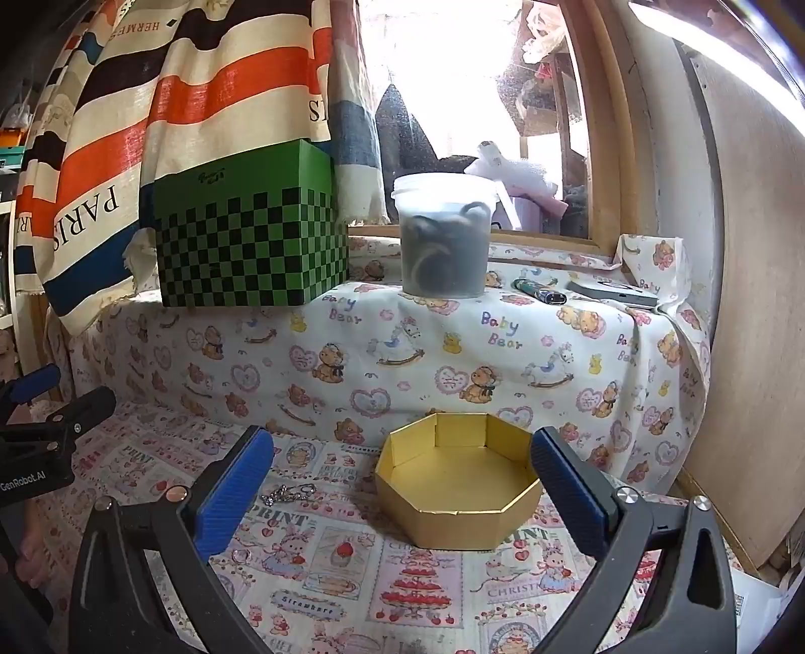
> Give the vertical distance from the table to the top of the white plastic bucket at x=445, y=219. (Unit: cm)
Roughly 24.3 cm.
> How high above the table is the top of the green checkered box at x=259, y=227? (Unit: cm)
Roughly 26.4 cm.
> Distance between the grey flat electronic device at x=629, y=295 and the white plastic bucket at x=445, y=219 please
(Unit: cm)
Roughly 20.5 cm.
